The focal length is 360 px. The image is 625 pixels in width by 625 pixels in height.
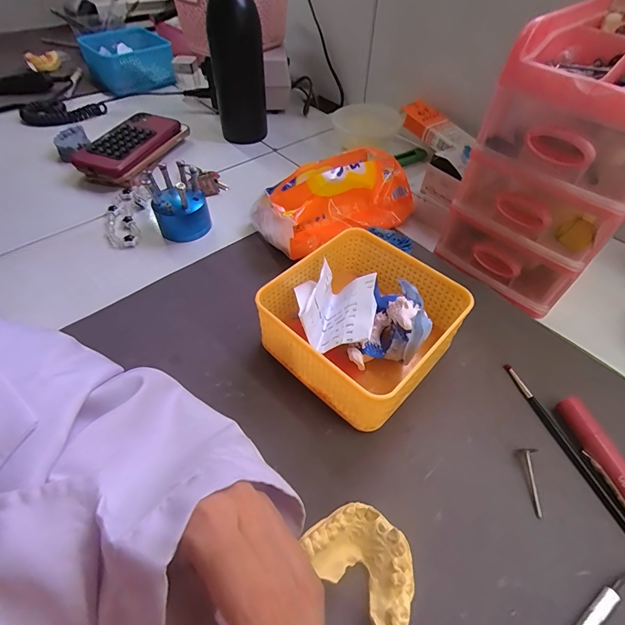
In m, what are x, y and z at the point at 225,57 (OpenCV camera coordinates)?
(-0.115, -0.337, 0.480)

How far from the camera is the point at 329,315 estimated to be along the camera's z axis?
0.333 metres

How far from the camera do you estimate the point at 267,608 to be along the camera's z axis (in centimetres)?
12.0

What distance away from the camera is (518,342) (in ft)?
1.095

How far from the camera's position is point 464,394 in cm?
30.0

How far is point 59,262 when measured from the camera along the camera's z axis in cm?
41.6

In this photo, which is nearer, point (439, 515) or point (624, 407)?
point (439, 515)

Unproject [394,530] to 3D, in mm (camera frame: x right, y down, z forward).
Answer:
(50, 133, 222)

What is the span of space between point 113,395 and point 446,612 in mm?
241

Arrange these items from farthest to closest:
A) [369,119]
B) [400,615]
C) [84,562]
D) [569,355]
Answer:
[369,119] → [569,355] → [400,615] → [84,562]

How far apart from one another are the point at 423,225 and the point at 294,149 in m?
0.263

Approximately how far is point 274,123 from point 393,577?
622mm

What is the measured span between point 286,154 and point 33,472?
1.690 ft

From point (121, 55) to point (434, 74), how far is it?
590 millimetres

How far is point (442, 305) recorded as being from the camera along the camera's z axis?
31.8 cm

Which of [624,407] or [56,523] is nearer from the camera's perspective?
[56,523]

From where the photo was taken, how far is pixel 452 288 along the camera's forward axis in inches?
11.82

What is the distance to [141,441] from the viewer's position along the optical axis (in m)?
0.223

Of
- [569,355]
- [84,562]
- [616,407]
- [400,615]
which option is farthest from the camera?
[569,355]

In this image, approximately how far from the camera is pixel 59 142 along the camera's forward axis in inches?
20.52

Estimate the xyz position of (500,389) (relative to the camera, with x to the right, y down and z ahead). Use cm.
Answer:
(15.8, 6.4, 30.5)

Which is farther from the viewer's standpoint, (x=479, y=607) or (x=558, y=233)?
(x=558, y=233)

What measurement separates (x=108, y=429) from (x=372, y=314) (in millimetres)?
198
